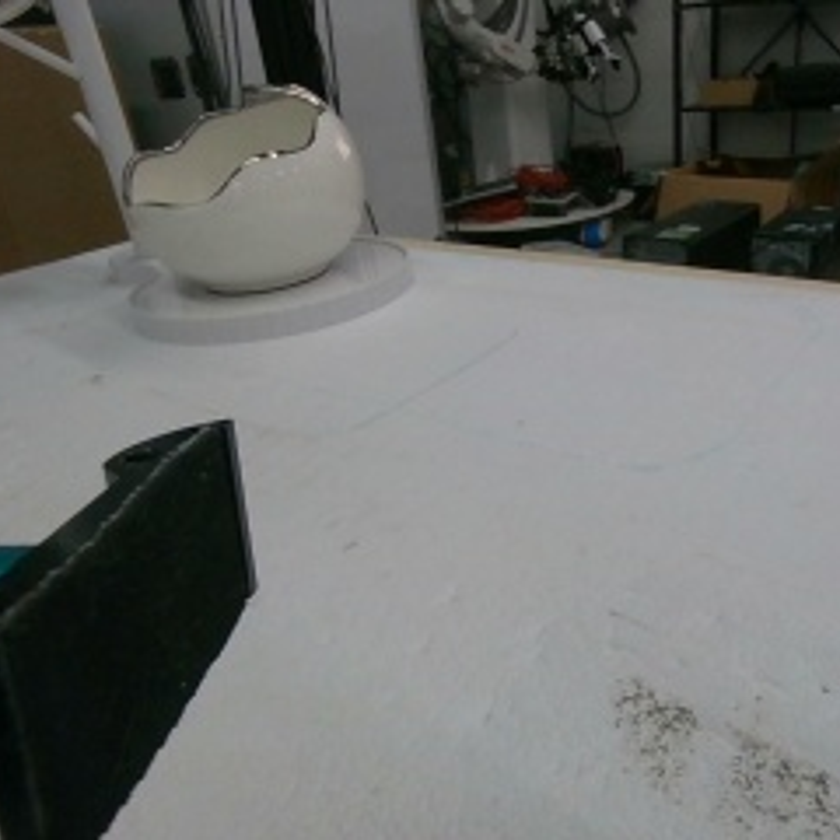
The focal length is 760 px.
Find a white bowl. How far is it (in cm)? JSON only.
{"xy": [243, 201], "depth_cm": 38.7}
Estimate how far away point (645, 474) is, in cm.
25.1
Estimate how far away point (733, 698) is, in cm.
16.5
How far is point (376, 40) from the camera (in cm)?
210.8
